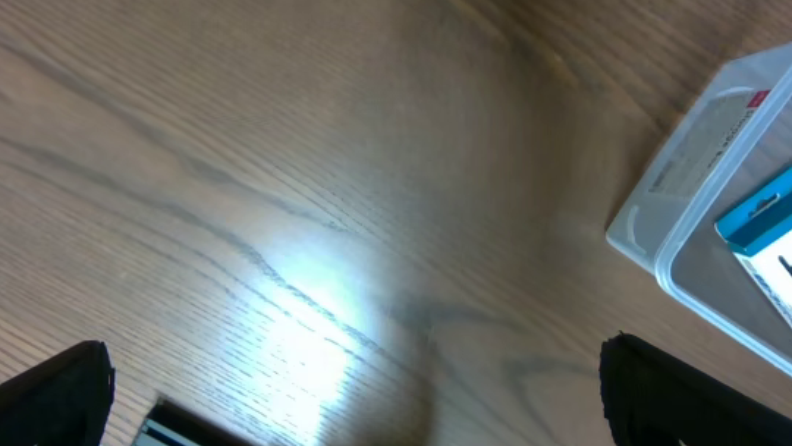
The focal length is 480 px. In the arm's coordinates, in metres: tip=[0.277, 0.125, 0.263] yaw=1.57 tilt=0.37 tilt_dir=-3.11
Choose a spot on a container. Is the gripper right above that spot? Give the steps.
Container: at (756, 129)
Spot straight below the gripper: (372, 204)
Gap right in the picture ≈ 0.211 m
Gap up in the picture ≈ 0.055 m
Picture right, in the arm's axes = (cos(yaw), sin(yaw)) = (cos(1.57), sin(1.57)) = (0.001, 1.000)
Picture up, in the arm's axes = (-sin(yaw), cos(yaw)) = (-1.000, 0.001)
Move = gap right × picture right + gap up × picture up = 0.211 × (0.001, 1.000) + 0.055 × (-1.000, 0.001) = (-0.055, 0.211) m
New position = tip + move = (0.277, 0.125) + (-0.055, 0.211) = (0.222, 0.336) m
Distance to move = √((-0.055)² + 0.211²) = 0.218 m
Lined up (within 0.02 m)? 0.218 ≥ 0.02, so no
